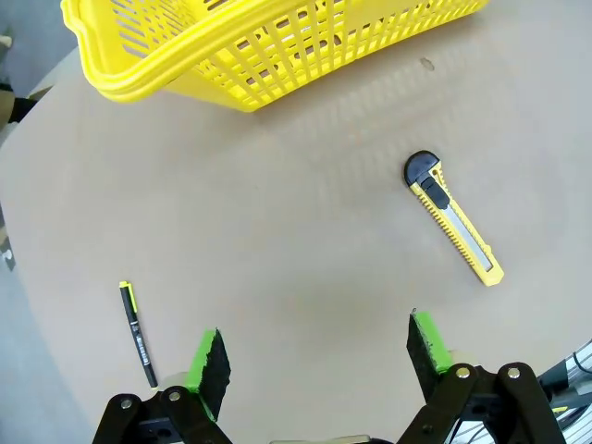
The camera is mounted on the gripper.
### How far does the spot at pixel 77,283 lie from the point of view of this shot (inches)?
~14.1 in.

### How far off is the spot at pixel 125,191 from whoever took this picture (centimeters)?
~33.9 cm.

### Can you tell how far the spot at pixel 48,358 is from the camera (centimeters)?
~38.1 cm.

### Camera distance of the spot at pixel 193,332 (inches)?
~13.1 in.

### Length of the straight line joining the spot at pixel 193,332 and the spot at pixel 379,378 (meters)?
~0.199 m.

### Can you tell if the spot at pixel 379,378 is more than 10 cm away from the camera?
Yes.

